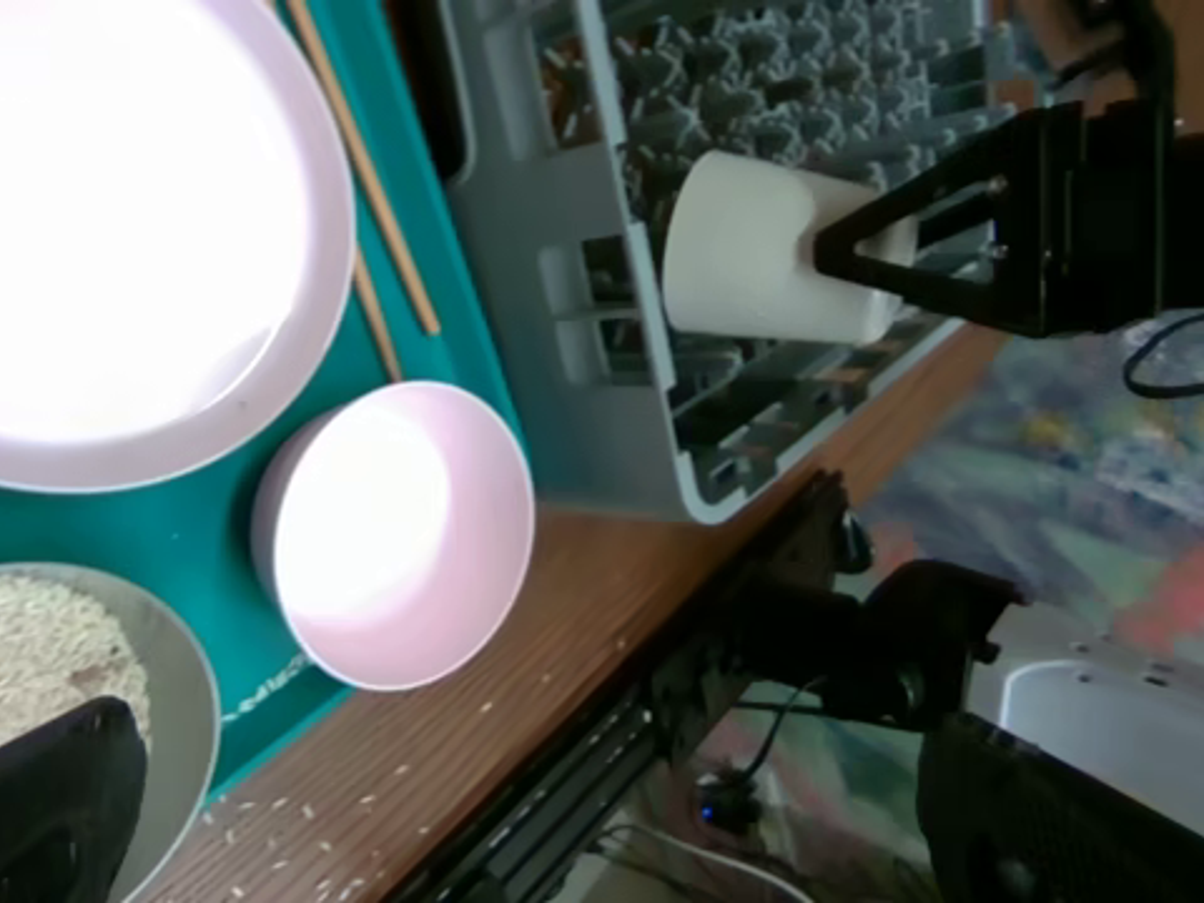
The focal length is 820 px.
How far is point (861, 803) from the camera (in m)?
1.313
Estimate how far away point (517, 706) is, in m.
0.421
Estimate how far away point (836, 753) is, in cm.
131.1
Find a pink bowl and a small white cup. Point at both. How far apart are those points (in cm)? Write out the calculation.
Pink bowl: pixel (395, 512), depth ≈ 35.5 cm
Small white cup: pixel (746, 287), depth ≈ 31.5 cm
Gap across the image ≈ 16.8 cm
Depth gap = 35.5 - 31.5 = 4.0 cm
Straight-line distance = √(gap across the image² + depth gap²) = √(16.8² + 4.0²) = 17.3 cm
